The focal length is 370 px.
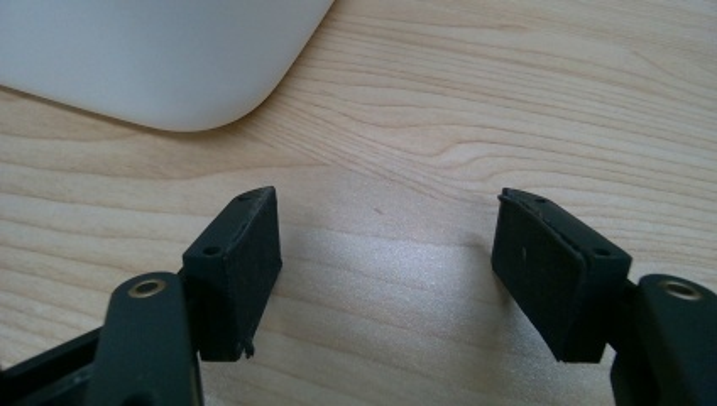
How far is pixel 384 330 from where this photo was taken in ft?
0.32

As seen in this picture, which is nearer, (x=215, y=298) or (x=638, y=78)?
(x=215, y=298)

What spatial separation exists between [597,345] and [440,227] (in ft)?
0.17

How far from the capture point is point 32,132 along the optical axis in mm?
130

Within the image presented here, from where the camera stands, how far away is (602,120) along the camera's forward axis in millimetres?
134

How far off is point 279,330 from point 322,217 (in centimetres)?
3.5

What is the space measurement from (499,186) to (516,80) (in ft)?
0.17

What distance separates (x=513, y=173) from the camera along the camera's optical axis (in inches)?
4.81

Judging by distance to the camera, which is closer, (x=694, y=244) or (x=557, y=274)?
(x=557, y=274)

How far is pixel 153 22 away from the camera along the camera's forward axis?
8.2 cm

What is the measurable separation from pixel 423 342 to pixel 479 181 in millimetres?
55

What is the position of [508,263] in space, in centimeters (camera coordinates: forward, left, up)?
(8.6, -3.5, -1.4)

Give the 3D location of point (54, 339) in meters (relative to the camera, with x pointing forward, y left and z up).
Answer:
(0.097, 0.080, -0.036)

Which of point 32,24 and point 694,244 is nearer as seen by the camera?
point 32,24

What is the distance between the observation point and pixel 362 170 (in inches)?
4.83

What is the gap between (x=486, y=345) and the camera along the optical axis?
0.10 meters

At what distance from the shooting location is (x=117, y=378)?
0.05 metres

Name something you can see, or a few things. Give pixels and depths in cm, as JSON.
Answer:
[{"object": "tub", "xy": [154, 58], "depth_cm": 9.0}]
